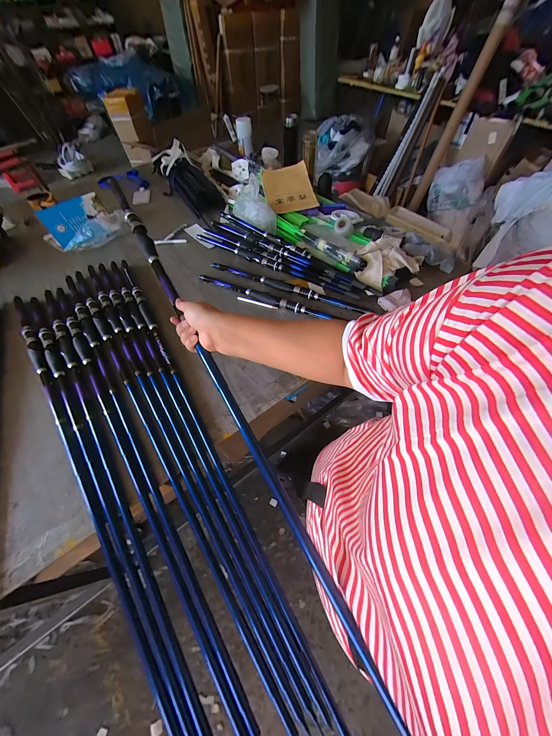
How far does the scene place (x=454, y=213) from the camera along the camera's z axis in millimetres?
2012

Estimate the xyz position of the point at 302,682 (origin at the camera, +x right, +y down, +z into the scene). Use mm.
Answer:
(37, 438, 344)

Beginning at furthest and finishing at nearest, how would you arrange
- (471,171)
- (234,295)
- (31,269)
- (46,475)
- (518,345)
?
(471,171) → (31,269) → (234,295) → (46,475) → (518,345)

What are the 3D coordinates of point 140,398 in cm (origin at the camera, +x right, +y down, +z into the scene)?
(-31.0, 7.1, 56.9)

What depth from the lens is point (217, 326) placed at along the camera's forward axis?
1.165 ft

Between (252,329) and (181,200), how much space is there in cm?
102.5

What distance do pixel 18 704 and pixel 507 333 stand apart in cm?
170.6

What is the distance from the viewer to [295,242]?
0.85 meters

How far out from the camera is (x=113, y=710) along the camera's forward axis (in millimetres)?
849

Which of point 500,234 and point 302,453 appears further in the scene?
point 500,234

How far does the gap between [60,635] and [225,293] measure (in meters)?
1.42

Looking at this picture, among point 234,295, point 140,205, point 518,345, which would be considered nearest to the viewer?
point 518,345

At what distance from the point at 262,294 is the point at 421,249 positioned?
1.765 feet

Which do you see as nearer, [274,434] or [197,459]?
[197,459]

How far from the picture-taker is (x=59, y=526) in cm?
45.1

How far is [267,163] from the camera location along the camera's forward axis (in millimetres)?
1207

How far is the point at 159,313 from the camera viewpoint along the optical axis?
0.69m

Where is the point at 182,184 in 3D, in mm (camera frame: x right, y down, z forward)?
(-392, -774, 1042)

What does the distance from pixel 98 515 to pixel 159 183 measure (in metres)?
1.35

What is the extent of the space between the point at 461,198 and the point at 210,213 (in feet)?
6.88

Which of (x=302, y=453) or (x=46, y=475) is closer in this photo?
(x=46, y=475)

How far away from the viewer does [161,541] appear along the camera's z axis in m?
0.43

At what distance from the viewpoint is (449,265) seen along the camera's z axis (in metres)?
0.78
